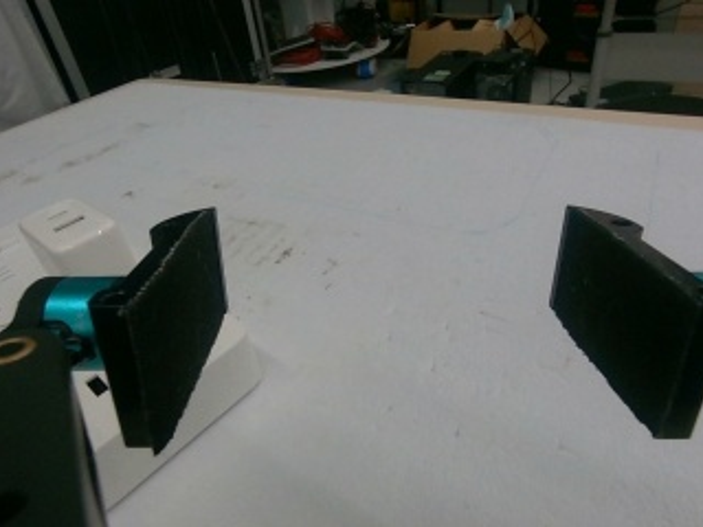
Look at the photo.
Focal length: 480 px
Prompt: Give the depth of the spot at pixel (x=444, y=121) relative to the camera.
Response: About 43.6 cm.

Prompt: Can you measure the spot at pixel (x=429, y=297) to the spot at pixel (x=304, y=345)?
Response: About 6.9 cm.

Prompt: From the camera, how far is the spot at pixel (x=348, y=139)?
Response: About 42.8 cm.

Prompt: Is the spot at pixel (x=275, y=266) in front of the spot at pixel (x=139, y=64), as seen from the camera?
Response: Yes.

Prompt: I want to know how far the spot at pixel (x=444, y=121) is from the spot at pixel (x=275, y=266).
Response: About 24.0 cm.

Prompt: I'd like to know the distance between the spot at pixel (x=139, y=64) and the spot at pixel (x=150, y=82).
Response: About 125.7 cm.

Prompt: Does the spot at pixel (x=150, y=82) lie farther from the camera than the spot at pixel (x=429, y=297)?
Response: Yes.

Prompt: Could you estimate how far the spot at pixel (x=304, y=345) is from the camera?
Response: About 23.0 cm.

